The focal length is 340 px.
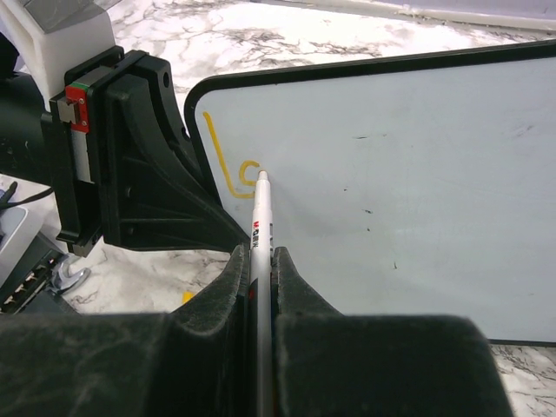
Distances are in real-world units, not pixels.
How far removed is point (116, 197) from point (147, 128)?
43 millimetres

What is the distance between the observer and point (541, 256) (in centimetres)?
19.1

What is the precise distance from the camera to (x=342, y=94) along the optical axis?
0.481 ft

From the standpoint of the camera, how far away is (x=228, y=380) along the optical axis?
0.07 m

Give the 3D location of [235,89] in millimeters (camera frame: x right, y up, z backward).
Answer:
(-20, 56, -154)

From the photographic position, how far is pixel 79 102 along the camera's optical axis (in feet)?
0.46

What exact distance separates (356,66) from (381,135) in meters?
0.03

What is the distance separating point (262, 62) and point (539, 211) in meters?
0.40

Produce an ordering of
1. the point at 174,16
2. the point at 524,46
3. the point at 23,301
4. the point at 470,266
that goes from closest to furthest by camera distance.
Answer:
the point at 524,46
the point at 470,266
the point at 23,301
the point at 174,16

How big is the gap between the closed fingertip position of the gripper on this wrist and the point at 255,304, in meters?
0.04

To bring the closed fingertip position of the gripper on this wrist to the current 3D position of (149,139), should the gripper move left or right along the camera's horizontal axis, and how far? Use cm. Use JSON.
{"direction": "left", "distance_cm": 5.8}

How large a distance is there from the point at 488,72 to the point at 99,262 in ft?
1.26

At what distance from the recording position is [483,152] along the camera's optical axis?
6.08 inches

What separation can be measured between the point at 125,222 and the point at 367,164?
137 millimetres

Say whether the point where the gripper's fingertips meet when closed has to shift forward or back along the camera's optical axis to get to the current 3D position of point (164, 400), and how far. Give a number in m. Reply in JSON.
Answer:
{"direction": "back", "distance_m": 0.110}

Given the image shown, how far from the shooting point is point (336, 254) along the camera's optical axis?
21.4 cm

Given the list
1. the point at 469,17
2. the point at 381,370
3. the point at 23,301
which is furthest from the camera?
the point at 469,17

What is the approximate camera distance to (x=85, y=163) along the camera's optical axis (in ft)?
0.53

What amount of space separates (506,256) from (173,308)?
0.28 m

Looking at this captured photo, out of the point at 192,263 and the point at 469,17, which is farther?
the point at 469,17

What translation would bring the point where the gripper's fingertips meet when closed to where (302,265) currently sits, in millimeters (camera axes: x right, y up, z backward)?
(20, -16, -76)

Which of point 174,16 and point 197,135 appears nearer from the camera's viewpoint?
point 197,135

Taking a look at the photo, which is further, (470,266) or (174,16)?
(174,16)

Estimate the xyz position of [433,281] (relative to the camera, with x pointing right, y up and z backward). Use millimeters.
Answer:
(99, -46, -219)

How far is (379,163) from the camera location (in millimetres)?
166

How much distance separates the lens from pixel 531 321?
0.23 m

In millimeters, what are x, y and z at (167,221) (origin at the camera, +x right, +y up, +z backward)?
(-67, -6, -201)
